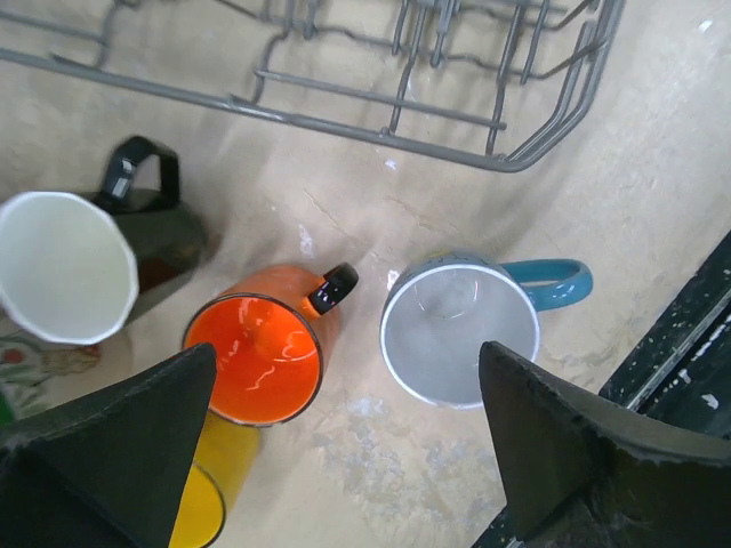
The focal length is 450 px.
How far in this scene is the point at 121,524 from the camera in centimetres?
9.1

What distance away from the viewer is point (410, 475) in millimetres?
377

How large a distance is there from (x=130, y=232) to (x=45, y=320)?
0.072 metres

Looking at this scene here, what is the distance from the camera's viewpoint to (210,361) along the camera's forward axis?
0.467 feet

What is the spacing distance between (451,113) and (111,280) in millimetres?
232

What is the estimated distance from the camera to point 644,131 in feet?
0.955

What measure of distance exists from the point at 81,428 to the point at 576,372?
13.33 inches

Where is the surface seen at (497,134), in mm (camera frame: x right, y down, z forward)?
(86, -98, 300)

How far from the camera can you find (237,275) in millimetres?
344

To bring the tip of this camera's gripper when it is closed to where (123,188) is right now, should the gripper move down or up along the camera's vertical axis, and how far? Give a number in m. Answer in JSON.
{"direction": "up", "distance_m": 0.072}

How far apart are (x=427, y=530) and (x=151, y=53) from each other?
44.0 cm

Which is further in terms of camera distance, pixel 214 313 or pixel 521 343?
pixel 214 313

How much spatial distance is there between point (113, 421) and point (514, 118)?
0.950 feet

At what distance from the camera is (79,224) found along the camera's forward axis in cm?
23.0

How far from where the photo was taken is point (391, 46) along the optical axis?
11.43 inches

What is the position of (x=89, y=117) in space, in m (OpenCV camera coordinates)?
(-0.206, -0.118, 0.322)

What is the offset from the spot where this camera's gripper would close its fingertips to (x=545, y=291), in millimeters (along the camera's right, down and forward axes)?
(102, -17, 90)

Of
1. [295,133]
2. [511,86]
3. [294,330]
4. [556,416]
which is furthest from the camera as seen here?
[294,330]

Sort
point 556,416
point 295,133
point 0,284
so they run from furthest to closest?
point 295,133, point 0,284, point 556,416

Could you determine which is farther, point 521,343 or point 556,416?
point 521,343

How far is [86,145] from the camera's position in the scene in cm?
32.8

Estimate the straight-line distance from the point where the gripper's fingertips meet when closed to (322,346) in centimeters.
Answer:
11.8

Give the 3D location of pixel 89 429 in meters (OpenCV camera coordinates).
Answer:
(-0.052, 0.028, 0.080)

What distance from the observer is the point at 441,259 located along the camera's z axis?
0.247m

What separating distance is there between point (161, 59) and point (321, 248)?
0.172m

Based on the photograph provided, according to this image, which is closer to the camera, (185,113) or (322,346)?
(322,346)

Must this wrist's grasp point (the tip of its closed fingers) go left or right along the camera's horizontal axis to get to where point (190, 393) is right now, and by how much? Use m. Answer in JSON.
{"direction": "left", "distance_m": 0.043}
